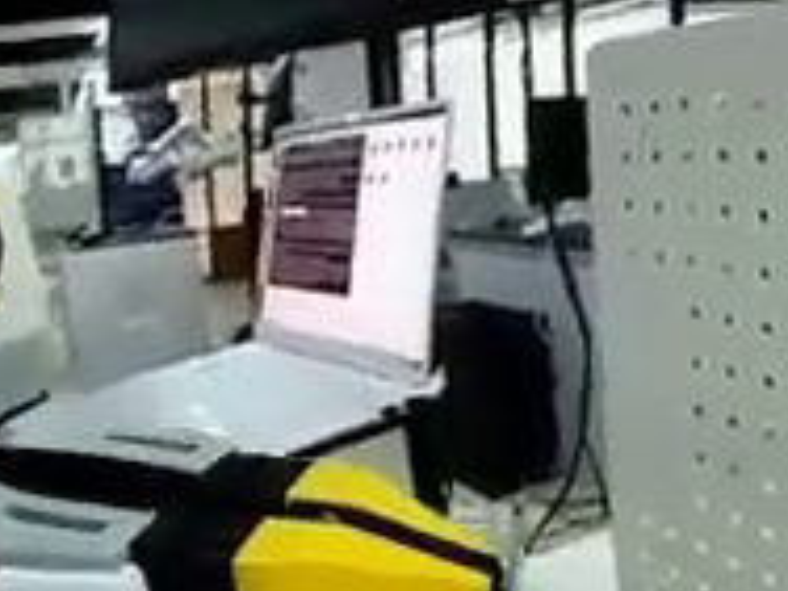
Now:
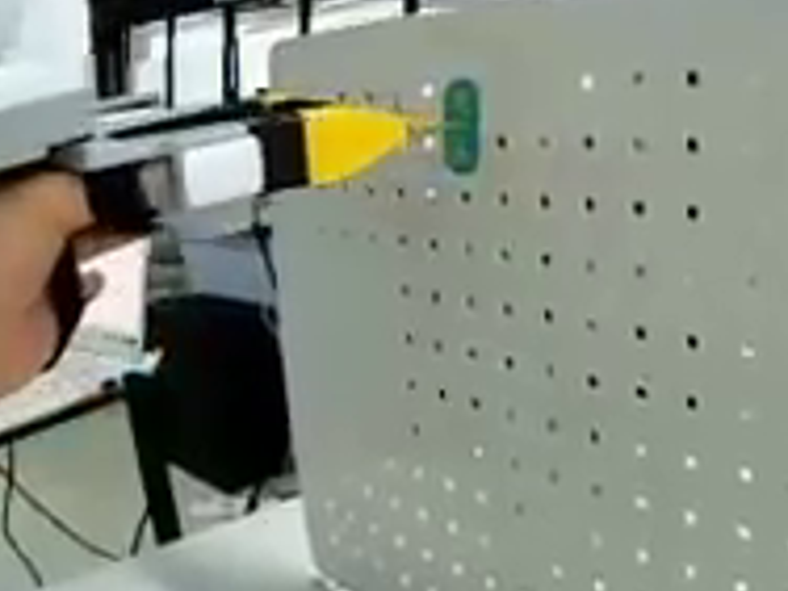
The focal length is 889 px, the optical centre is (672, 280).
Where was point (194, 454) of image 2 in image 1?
[462, 460]
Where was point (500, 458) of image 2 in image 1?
out of view
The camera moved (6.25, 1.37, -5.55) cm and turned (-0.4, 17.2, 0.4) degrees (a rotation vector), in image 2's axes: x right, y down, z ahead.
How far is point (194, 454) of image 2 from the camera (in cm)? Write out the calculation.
Match in image 1: (462, 460)
Lens distortion: too large to triangulate
Estimated depth ≈ 261.9 cm
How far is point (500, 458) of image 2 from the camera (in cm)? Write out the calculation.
Match in image 1: out of view, so can't triangulate
Estimated depth ≈ 42.8 cm
